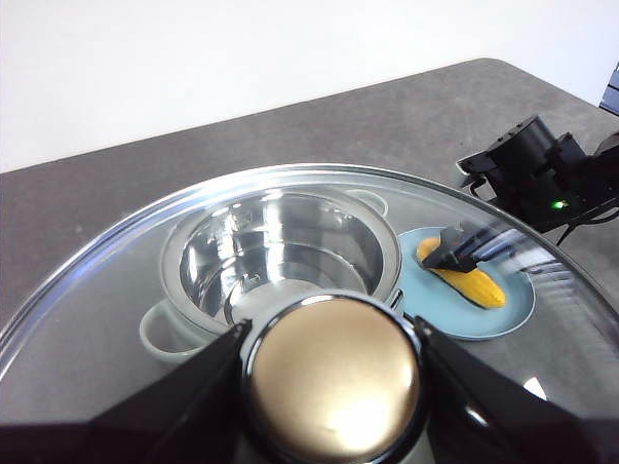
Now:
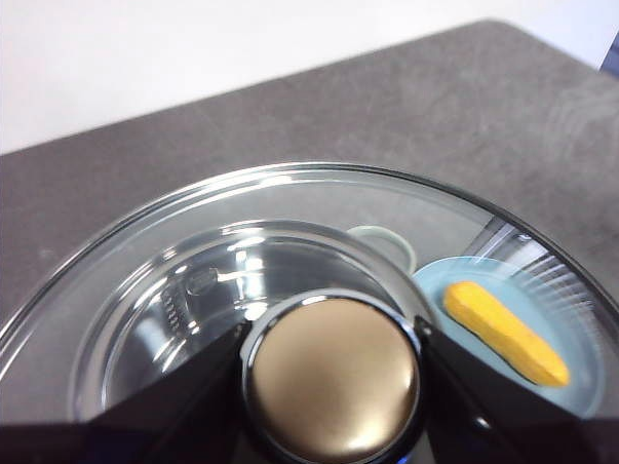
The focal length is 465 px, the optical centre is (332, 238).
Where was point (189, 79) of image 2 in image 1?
[234, 100]
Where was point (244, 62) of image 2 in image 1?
[277, 88]
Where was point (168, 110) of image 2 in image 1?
[217, 123]
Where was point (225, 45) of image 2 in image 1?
[262, 74]
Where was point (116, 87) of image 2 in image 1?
[179, 104]
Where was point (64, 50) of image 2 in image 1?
[144, 74]
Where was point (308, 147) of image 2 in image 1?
[324, 150]
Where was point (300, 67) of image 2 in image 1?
[322, 93]
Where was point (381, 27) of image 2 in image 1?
[389, 63]
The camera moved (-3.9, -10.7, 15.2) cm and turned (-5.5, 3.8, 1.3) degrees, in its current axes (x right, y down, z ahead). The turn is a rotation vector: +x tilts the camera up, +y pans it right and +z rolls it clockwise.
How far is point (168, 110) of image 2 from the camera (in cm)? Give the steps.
Same point in image 1: (217, 123)
Lens distortion: small
Without the rotation = (217, 123) rotated by (5.5, -3.8, -1.3) degrees = (176, 75)
Parallax in y = 75 - 110 = -35 px
Pixels from centre = 75 - 238 = -163 px
Depth = (focal length * move down - pixels from centre * move ahead) / parallax = (465 * (-10.7) - (-163) * 15.2) / (-35) = (-4975.5 - (-2477.6)) / (-35) = -2497.9 / (-35) = 71.4 cm
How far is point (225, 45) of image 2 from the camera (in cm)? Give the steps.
Same point in image 1: (262, 74)
Lens distortion: small
Without the rotation = (262, 74) rotated by (5.5, -3.8, -1.3) degrees = (222, 21)
Parallax in y = 21 - 45 = -24 px
Pixels from centre = 21 - 238 = -217 px
Depth = (focal length * move down - pixels from centre * move ahead) / parallax = (465 * (-10.7) - (-217) * 15.2) / (-24) = (-4975.5 - (-3298.4)) / (-24) = -1677.1 / (-24) = 69.9 cm
